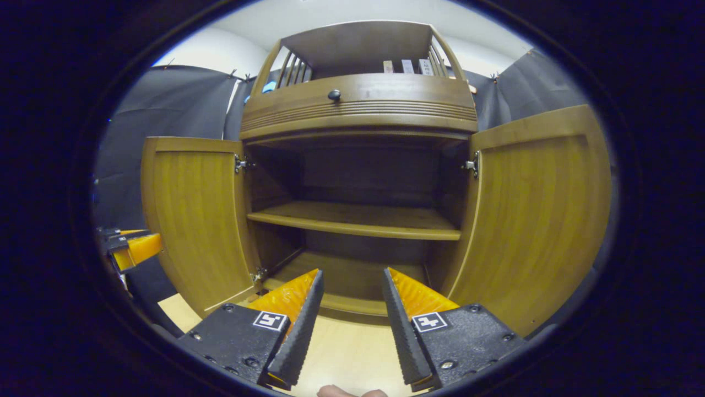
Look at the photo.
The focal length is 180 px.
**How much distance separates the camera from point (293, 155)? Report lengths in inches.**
21.7 in

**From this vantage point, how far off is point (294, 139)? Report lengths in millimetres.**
338 mm

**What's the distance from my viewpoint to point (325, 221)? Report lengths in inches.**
13.7 in

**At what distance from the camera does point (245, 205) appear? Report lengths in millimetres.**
373 mm

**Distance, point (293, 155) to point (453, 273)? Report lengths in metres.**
0.588 m

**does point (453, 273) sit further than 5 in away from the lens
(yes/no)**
Yes

